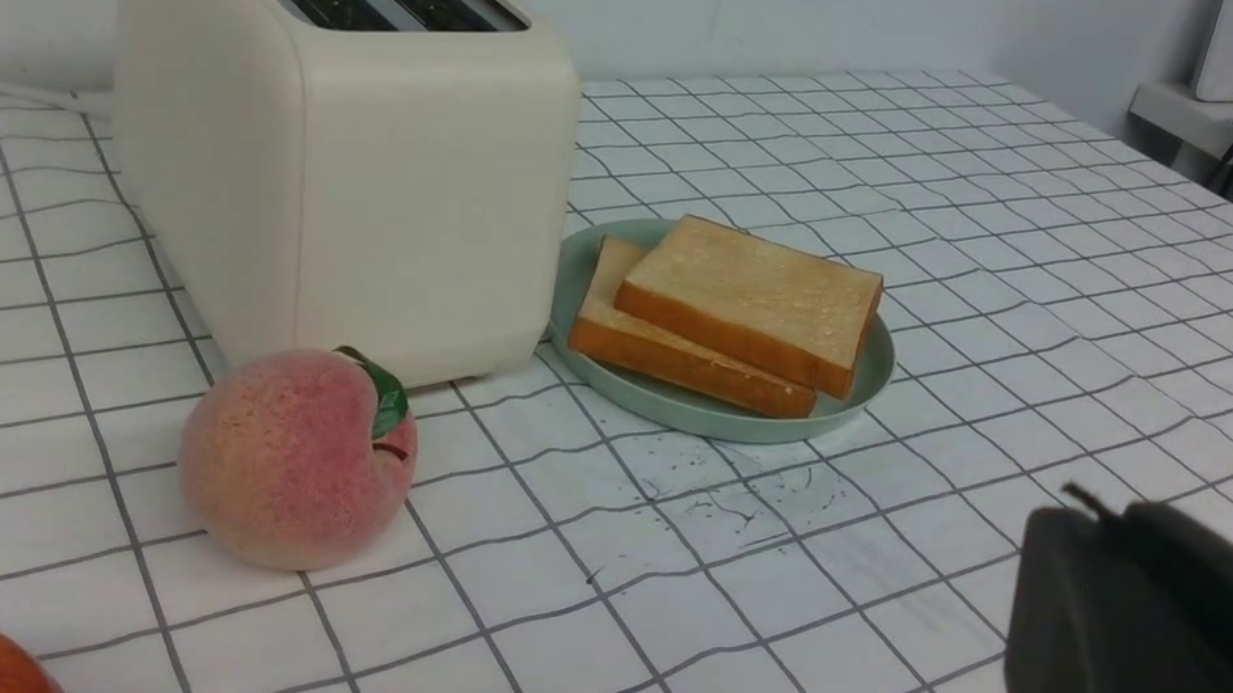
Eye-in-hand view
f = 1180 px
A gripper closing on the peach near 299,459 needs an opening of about 7.9cm.
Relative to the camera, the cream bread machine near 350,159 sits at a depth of 42.2cm.
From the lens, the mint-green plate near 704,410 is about 55.4cm away.
